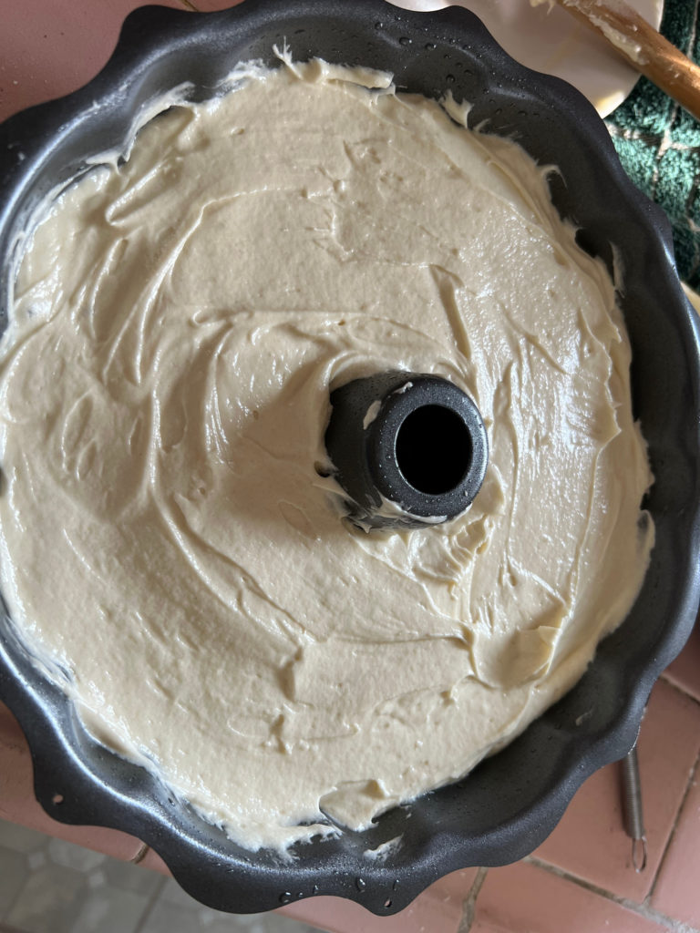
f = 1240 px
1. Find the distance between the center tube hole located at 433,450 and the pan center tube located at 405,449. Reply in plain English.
Straight-line distance, the center tube hole located at 433,450 to the pan center tube located at 405,449: 10 mm.
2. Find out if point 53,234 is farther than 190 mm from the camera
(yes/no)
Yes.
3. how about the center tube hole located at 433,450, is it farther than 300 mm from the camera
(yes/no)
Yes.
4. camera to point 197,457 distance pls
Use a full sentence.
From where the picture was taken, point 197,457 is about 408 mm away.
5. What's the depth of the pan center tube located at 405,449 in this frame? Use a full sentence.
The image puts the pan center tube located at 405,449 at a depth of 424 mm.
